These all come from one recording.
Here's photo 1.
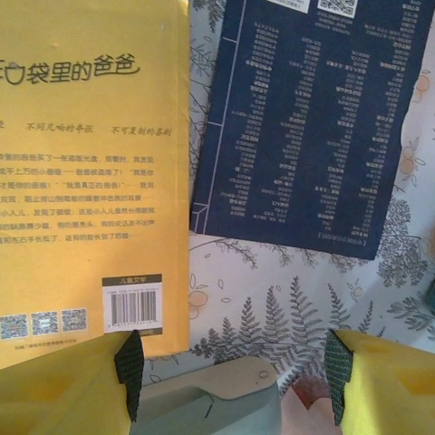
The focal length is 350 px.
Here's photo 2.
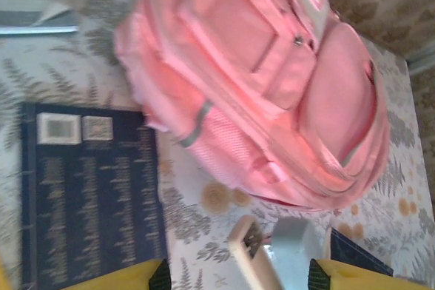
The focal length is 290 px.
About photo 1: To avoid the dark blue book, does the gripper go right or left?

left

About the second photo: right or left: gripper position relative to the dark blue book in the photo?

right

